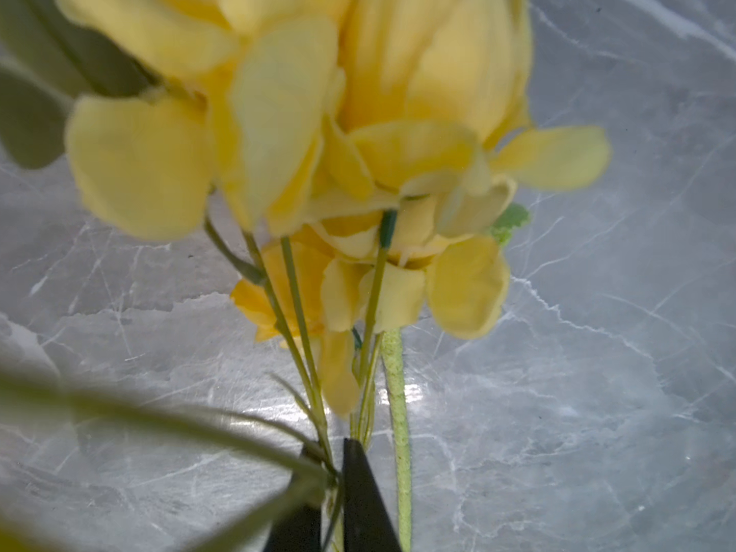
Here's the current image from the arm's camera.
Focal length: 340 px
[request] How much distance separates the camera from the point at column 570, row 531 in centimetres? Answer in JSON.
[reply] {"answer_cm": 20.5}
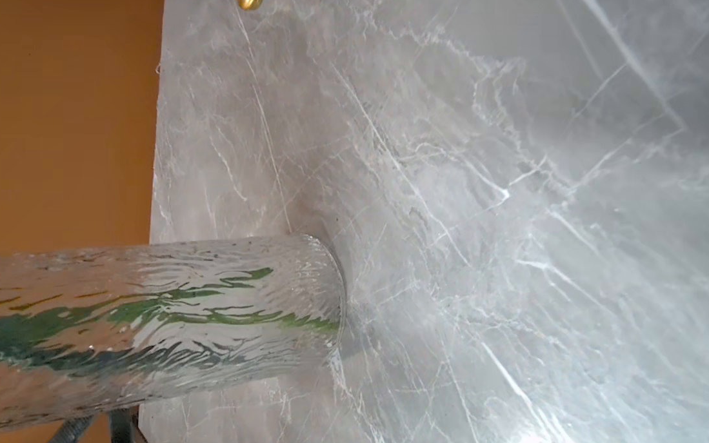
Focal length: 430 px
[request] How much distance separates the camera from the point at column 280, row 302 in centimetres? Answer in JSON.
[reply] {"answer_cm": 24.9}
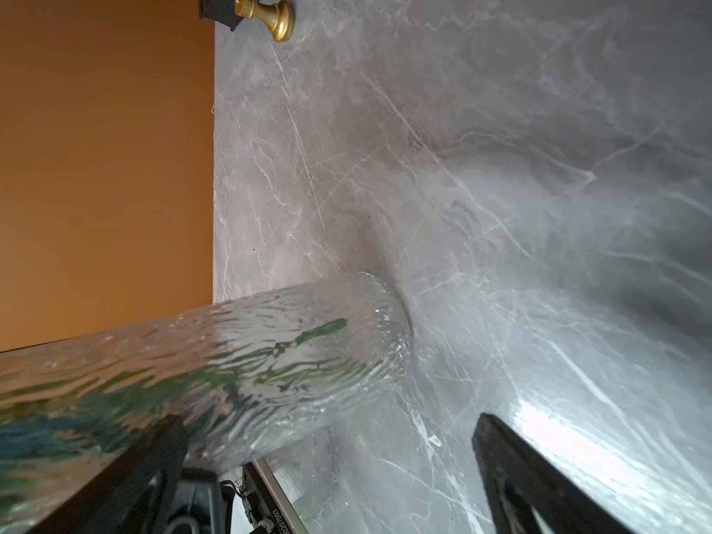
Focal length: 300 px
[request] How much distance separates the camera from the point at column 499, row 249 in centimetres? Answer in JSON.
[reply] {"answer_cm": 15.3}
